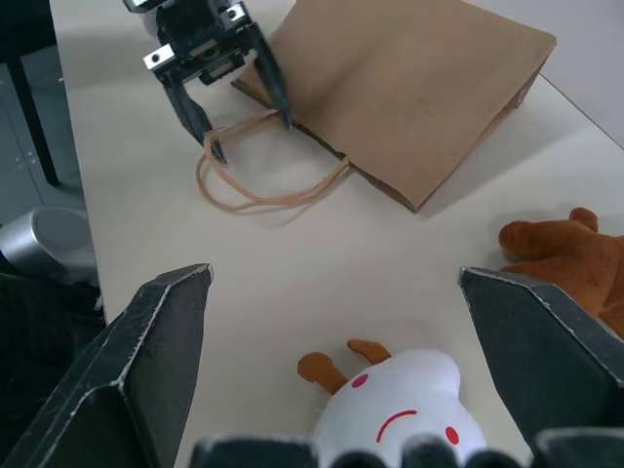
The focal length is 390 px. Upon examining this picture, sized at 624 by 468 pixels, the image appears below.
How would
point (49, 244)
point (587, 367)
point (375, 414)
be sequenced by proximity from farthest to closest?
1. point (49, 244)
2. point (375, 414)
3. point (587, 367)

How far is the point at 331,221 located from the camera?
276mm

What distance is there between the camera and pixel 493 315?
0.087 m

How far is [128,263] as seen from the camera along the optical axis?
26.3 centimetres

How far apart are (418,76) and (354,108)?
2.01 inches

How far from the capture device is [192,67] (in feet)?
0.844

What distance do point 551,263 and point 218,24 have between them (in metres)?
0.243

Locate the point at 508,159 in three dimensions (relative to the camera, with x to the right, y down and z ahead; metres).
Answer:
(0.155, -0.059, 0.300)

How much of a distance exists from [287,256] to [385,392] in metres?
0.113

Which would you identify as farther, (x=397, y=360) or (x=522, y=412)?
(x=397, y=360)

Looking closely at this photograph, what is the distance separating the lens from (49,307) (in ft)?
1.093

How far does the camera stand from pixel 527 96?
1.082 feet

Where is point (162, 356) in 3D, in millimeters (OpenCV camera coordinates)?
(-26, 21, 68)

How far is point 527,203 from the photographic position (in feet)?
0.918

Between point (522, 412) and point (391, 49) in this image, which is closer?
point (522, 412)

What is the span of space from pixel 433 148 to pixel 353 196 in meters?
0.065

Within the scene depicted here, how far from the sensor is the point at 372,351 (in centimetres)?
22.0

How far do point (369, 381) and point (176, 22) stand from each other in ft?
0.765

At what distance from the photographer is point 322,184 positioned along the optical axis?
0.288 m

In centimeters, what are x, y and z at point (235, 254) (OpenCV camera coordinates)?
(-5.0, 1.3, 26.4)

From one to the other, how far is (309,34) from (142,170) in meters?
0.174

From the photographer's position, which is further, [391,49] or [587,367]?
[391,49]

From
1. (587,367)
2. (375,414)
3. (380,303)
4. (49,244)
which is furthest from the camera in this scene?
(49,244)
